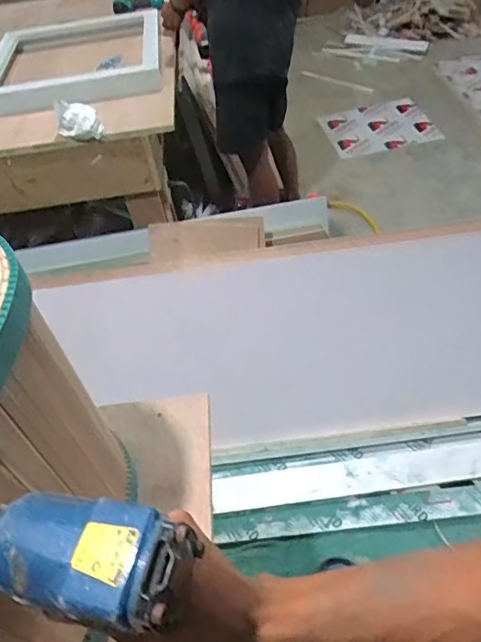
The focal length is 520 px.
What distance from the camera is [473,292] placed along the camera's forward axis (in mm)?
1633

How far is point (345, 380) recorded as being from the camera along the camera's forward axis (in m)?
1.959

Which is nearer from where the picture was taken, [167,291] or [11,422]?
[11,422]

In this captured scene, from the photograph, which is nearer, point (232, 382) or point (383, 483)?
point (383, 483)

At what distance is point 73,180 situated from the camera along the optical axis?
1503 millimetres

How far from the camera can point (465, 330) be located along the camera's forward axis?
5.829ft

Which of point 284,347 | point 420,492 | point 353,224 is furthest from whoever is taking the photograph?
point 353,224

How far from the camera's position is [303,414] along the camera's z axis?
6.674 feet

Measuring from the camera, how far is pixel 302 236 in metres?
1.632

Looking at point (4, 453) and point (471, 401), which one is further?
point (471, 401)

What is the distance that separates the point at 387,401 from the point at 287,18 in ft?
4.501

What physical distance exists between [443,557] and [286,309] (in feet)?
4.656

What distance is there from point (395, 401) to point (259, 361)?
57.2 cm

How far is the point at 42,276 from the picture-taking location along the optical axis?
71.25 inches

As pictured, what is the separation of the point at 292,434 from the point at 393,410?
0.408 m

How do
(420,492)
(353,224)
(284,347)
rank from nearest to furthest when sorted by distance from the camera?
(420,492)
(284,347)
(353,224)

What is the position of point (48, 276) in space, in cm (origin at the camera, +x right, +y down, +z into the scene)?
(-65.4, -15.3, 180.1)

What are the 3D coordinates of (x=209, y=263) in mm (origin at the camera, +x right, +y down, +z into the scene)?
(-94, -173, 1567)

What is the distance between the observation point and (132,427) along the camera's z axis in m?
0.744

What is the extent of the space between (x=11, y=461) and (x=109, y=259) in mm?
1335

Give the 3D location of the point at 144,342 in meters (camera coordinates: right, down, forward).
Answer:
(-0.325, 0.075, 1.789)

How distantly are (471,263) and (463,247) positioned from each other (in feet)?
0.283

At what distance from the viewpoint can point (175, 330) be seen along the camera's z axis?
1767 millimetres
